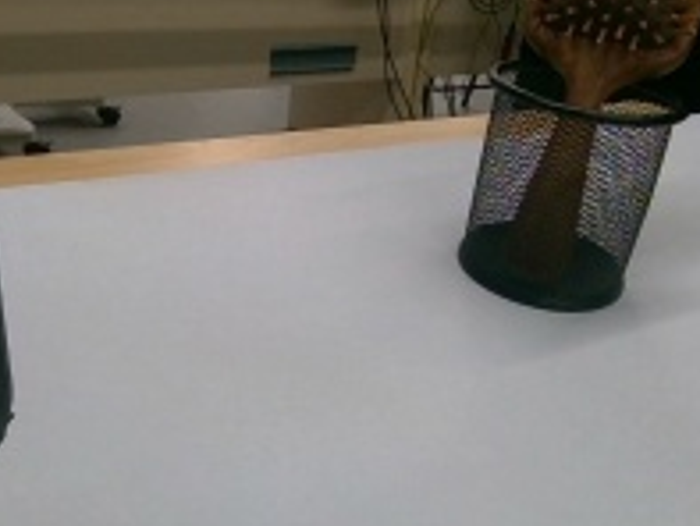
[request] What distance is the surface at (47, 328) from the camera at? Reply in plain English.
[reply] The camera is separated from the surface at (47, 328) by 12.2 in.
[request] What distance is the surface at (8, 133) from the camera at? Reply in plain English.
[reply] The camera is separated from the surface at (8, 133) by 72.1 in.
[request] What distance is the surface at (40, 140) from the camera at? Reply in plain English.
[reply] The camera is separated from the surface at (40, 140) by 79.0 in.
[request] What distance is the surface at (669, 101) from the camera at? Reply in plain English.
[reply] The camera is separated from the surface at (669, 101) by 14.5 in.
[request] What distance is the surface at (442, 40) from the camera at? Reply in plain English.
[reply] The camera is separated from the surface at (442, 40) by 71.2 in.
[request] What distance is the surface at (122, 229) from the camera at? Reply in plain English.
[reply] The camera is separated from the surface at (122, 229) by 15.5 in.
